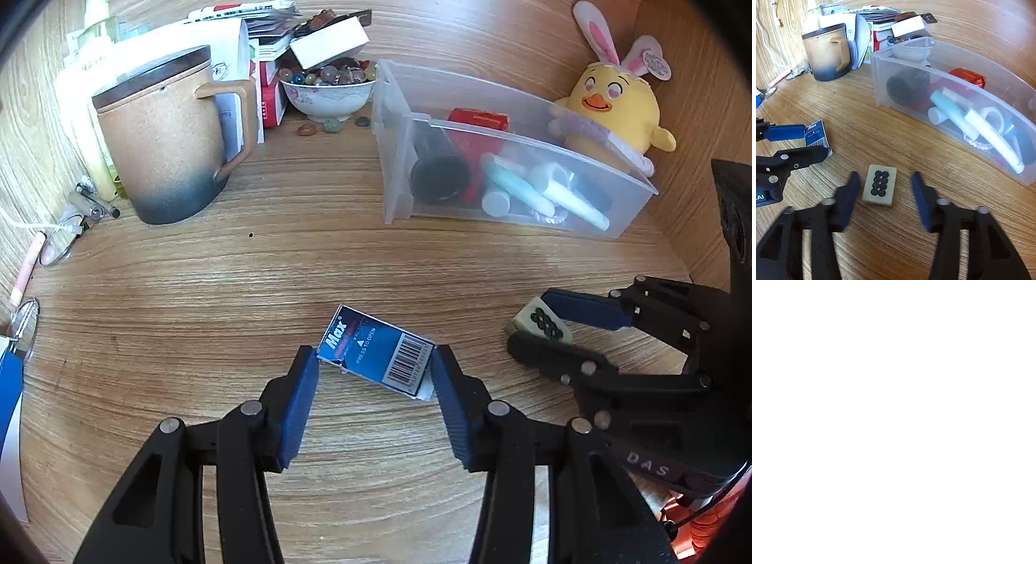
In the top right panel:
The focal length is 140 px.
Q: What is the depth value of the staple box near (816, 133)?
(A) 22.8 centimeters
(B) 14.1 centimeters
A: B
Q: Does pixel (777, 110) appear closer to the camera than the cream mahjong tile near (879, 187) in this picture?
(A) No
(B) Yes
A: A
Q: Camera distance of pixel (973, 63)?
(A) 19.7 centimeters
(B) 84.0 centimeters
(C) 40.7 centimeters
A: A
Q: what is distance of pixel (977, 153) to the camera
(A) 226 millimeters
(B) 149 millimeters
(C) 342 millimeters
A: B
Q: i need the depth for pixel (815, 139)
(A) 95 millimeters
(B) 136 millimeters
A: B
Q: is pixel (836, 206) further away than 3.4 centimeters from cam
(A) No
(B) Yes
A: B
